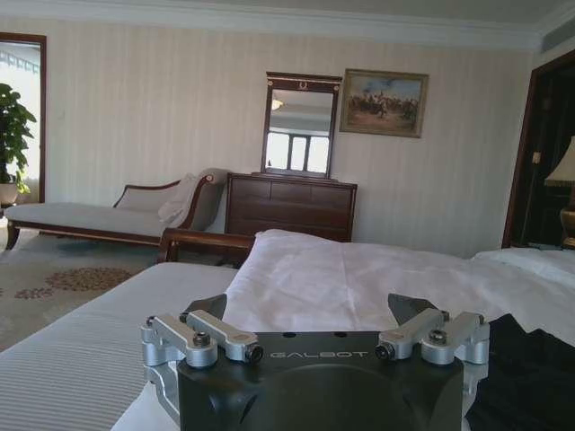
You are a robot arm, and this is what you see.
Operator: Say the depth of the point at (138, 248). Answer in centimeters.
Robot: About 347.3 cm
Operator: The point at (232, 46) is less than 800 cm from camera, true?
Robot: Yes
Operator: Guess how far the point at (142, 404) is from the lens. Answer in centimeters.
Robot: About 41.3 cm
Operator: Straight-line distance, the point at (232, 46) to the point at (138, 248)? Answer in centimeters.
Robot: About 217.2 cm
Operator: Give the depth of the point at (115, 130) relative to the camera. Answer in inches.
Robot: About 141.1 in
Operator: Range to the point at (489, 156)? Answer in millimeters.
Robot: About 3397 mm
